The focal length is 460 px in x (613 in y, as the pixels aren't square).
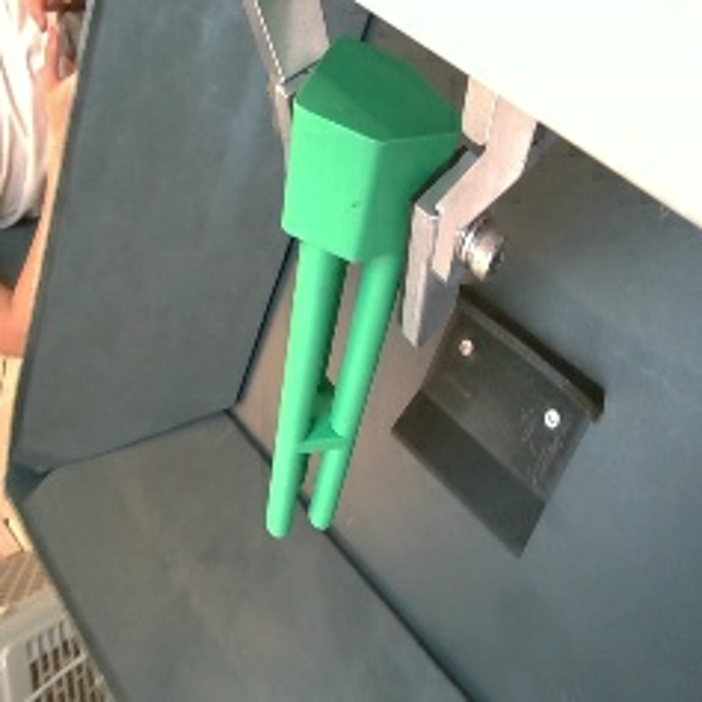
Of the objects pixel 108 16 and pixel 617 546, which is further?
pixel 108 16

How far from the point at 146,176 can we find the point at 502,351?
1.093 feet

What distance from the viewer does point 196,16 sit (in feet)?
1.257

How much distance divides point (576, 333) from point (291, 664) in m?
0.317

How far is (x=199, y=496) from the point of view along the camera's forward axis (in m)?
0.479

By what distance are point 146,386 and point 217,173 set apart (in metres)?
0.189

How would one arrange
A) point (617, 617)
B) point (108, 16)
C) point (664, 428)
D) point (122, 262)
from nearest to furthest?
point (664, 428) < point (617, 617) < point (108, 16) < point (122, 262)

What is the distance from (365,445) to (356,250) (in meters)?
0.335

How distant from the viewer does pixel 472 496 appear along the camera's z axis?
1.166 ft

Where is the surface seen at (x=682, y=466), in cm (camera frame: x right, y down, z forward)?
(22.7, 5.9, 31.5)

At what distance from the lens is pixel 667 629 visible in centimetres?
32.5

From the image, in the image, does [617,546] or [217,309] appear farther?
[217,309]

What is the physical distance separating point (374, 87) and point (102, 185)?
0.384 meters

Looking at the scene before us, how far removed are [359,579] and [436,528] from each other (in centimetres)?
8.5

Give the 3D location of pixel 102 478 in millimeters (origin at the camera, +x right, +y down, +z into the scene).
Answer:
(-268, 103, 494)

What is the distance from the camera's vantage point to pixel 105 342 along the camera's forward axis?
1.525 feet

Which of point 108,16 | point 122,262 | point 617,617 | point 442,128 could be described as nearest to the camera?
point 442,128

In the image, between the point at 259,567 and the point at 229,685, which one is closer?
the point at 229,685

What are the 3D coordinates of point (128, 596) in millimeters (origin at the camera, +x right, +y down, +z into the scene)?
(-213, 177, 439)

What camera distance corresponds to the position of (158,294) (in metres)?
0.457

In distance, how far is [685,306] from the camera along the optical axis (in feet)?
1.016

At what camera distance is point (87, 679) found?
88.4 centimetres

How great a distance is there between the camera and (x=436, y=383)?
1.284 feet
